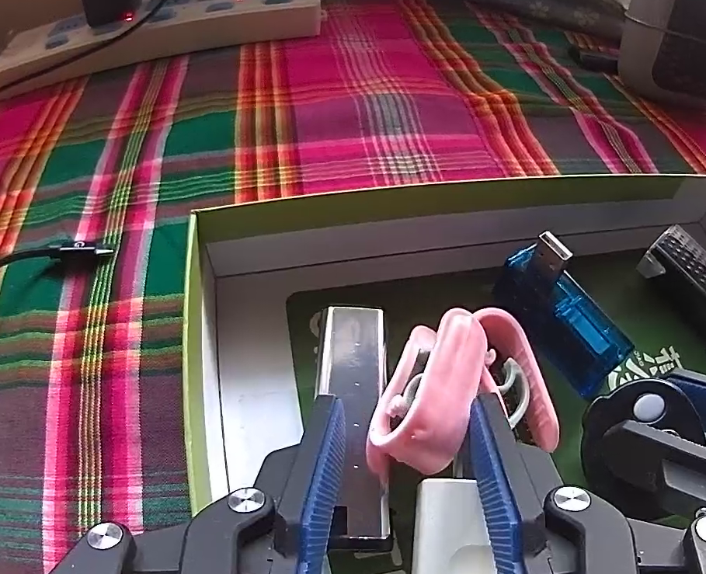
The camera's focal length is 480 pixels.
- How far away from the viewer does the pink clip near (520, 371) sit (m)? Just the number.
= 0.138
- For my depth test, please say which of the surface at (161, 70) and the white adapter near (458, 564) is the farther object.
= surface at (161, 70)
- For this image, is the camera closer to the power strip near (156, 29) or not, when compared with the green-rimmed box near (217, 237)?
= No
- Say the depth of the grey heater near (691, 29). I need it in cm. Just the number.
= 23.1
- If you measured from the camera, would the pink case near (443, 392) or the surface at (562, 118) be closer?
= pink case near (443, 392)
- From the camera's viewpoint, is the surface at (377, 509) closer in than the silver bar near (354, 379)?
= Yes
